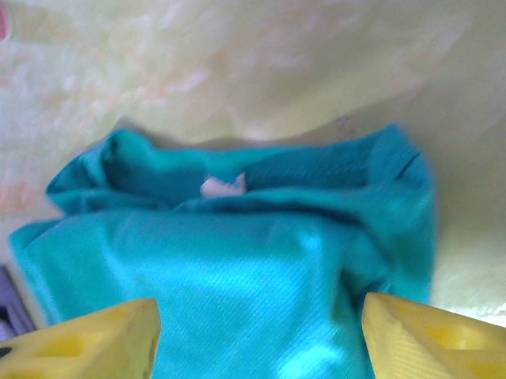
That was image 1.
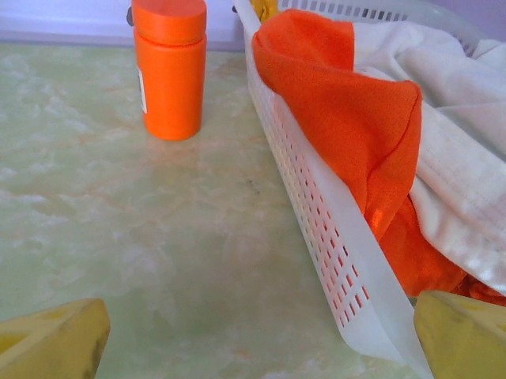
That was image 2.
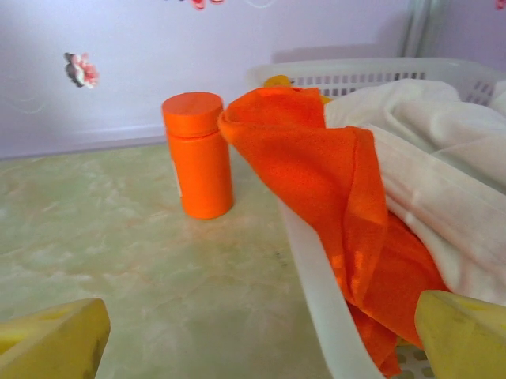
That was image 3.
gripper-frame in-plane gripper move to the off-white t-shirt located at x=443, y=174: 10.4 centimetres right, 0.8 centimetres up
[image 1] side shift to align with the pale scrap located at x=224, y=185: 1.7 centimetres left
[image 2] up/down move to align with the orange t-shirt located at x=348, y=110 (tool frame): 4.9 centimetres up
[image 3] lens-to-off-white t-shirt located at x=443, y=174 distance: 17.2 centimetres
